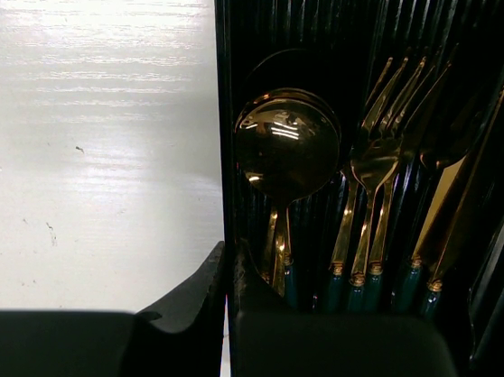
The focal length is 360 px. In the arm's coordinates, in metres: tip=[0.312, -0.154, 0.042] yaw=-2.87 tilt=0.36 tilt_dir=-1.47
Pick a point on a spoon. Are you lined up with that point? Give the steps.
Spoon: pixel (286, 130)
Going straight down, the gripper lands at: (230, 224)
Offset right in the image ≈ 0.021 m
Offset up in the image ≈ 0.049 m
Image right, in the arm's axes = (cos(yaw), sin(yaw)) = (cos(-2.87), sin(-2.87)) = (-0.963, -0.268)
Image up, in the arm's axes = (-sin(yaw), cos(yaw)) = (0.268, -0.963)
Move = offset right × image right + offset up × image up = 0.021 × (-0.963, -0.268) + 0.049 × (0.268, -0.963) = (-0.007, -0.053) m
Goal = tip + move = (0.312, -0.154) + (-0.007, -0.053) = (0.305, -0.207) m
Length of the move = √((-0.007)² + (-0.053)²) = 0.053 m
Lined up (within 0.02 m)? 0.053 ≥ 0.02, so no
